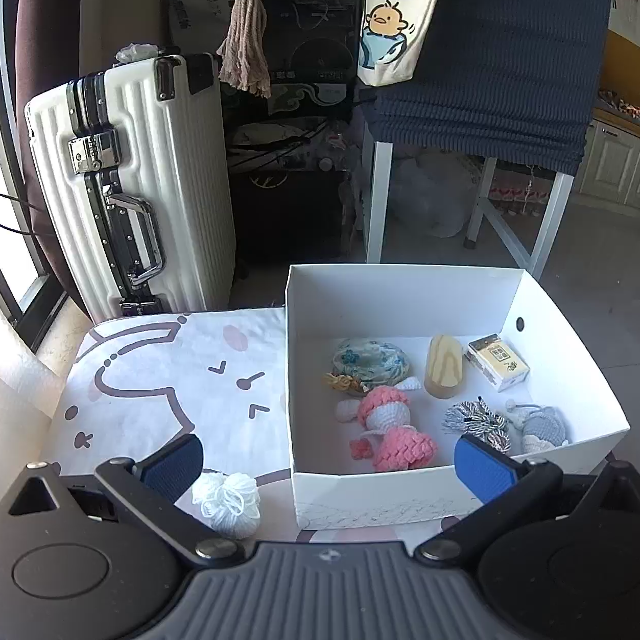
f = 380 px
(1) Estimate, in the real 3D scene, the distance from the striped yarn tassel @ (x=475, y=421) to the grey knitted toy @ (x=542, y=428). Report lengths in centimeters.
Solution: roughly 7.2 centimeters
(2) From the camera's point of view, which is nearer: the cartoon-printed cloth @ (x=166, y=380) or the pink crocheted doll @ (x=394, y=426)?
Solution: the pink crocheted doll
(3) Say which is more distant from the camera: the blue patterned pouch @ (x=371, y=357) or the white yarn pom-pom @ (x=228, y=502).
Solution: the blue patterned pouch
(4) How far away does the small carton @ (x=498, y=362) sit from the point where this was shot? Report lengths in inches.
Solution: roughly 16.6 inches
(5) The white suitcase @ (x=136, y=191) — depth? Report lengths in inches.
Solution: roughly 15.0 inches
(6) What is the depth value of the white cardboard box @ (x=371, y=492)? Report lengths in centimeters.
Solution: roughly 25.0 centimeters
